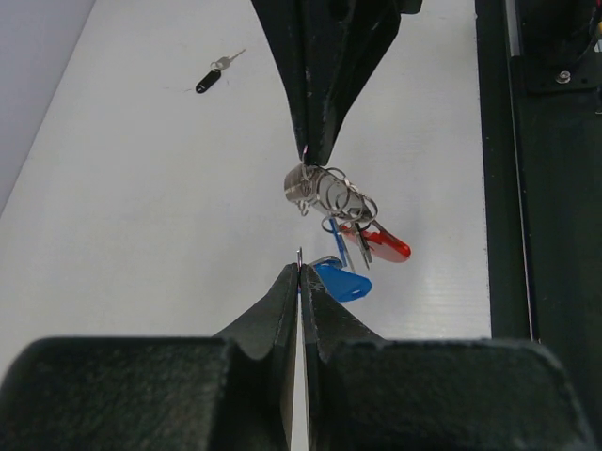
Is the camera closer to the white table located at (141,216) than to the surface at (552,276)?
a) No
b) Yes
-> a)
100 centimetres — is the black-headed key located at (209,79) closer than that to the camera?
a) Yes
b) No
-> a)
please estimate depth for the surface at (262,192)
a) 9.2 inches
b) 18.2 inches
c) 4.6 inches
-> b)
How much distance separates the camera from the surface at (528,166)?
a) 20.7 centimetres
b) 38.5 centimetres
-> b)
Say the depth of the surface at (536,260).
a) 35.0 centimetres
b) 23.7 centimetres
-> a)
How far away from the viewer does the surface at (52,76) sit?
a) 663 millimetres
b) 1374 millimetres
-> a)
